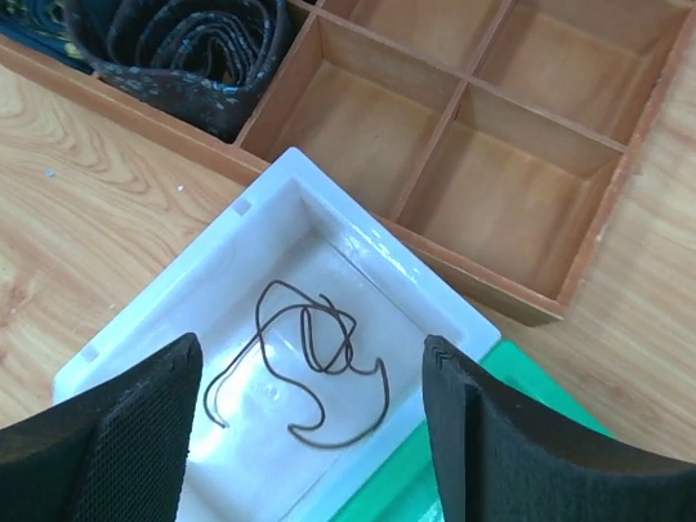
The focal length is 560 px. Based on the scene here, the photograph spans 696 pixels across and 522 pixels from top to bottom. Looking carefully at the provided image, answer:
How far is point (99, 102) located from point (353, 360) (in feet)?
0.637

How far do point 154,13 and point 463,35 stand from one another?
0.172 meters

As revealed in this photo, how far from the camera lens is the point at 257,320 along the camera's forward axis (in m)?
0.301

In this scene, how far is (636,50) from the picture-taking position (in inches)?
12.49

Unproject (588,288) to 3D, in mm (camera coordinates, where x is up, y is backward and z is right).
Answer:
(-15, -302, 130)

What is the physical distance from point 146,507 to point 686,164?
328 millimetres

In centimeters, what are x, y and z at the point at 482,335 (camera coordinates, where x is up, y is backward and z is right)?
(-3.0, -22.1, 5.3)

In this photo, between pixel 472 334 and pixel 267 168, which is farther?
pixel 267 168

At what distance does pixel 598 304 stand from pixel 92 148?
30.7cm

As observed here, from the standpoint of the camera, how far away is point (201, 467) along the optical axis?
0.288m

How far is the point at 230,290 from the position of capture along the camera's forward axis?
0.285 m

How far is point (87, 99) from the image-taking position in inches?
12.06

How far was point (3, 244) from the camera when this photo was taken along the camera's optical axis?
1.063 feet

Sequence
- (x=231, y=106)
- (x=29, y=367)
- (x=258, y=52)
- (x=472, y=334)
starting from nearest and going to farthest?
(x=472, y=334)
(x=231, y=106)
(x=258, y=52)
(x=29, y=367)

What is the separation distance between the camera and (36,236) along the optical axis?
1.064 ft

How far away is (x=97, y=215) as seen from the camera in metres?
0.325

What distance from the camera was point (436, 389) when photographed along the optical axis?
134 mm

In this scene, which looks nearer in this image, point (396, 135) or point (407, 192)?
point (407, 192)

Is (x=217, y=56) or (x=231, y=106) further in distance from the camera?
(x=217, y=56)

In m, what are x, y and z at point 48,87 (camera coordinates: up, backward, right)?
(0.104, -0.329, -0.180)

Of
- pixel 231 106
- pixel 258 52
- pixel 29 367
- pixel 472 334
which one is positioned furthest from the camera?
pixel 29 367

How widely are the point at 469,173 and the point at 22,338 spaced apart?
0.889 feet

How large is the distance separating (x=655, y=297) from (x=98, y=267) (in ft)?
1.020
